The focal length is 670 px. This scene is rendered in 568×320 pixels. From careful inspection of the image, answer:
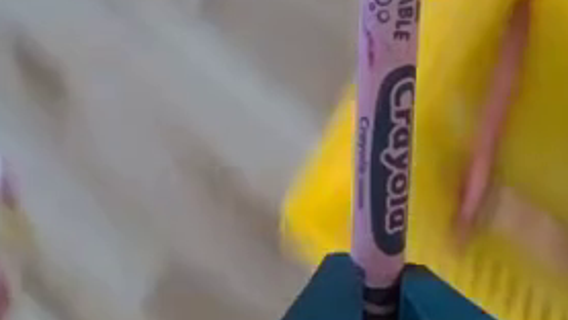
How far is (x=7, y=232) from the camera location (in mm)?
350

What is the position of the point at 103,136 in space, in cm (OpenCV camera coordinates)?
(-8.1, -1.1, 30.7)

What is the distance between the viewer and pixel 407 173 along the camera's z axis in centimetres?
9.3

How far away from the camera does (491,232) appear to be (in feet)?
0.762

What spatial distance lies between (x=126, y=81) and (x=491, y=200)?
162 mm

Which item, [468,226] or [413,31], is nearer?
[413,31]

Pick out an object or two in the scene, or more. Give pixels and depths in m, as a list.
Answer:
- red crayon (384, 50): 0.088 m

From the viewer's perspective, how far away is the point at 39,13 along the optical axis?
305 millimetres

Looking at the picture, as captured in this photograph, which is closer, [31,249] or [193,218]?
[193,218]

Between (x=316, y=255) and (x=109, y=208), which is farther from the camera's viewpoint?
(x=109, y=208)

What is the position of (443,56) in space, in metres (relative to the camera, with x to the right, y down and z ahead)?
(0.052, -0.034, 0.214)

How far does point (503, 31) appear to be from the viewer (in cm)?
21.5

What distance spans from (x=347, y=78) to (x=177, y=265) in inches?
4.79

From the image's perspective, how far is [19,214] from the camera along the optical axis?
343 mm

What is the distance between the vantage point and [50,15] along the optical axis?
0.995 ft

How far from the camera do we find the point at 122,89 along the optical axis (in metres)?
0.296
